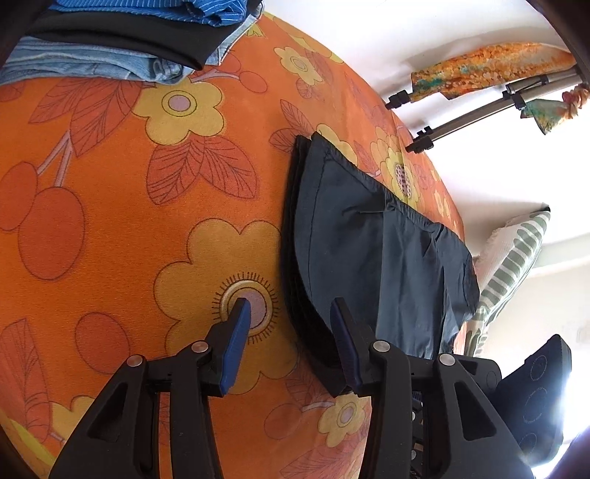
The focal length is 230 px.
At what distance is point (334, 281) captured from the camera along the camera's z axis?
0.16 metres

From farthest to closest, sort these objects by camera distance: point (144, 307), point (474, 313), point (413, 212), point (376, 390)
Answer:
point (474, 313) → point (413, 212) → point (144, 307) → point (376, 390)

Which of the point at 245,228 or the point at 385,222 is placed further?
the point at 385,222

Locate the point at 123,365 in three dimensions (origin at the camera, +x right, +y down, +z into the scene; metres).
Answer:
(-0.062, 0.045, 0.059)

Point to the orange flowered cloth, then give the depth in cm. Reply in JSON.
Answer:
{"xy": [129, 228], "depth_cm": 9.4}

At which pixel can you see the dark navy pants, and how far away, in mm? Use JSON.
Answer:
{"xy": [372, 251], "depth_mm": 192}

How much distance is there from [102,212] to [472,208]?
0.88 m

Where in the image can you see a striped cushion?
(512, 258)

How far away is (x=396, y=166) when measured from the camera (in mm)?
291

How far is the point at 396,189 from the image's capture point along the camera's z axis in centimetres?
27.3

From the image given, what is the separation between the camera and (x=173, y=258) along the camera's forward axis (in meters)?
0.11

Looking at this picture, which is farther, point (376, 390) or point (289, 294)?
point (289, 294)

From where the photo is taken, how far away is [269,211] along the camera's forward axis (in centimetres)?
14.6

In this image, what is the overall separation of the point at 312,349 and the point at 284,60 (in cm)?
28.2

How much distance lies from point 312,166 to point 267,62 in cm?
13.1

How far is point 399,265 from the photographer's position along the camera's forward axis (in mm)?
228

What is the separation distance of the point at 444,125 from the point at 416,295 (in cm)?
32.3

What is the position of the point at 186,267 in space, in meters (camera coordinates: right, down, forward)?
(-0.055, 0.012, 0.110)

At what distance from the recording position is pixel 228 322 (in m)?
0.09

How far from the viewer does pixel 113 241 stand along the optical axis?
88mm
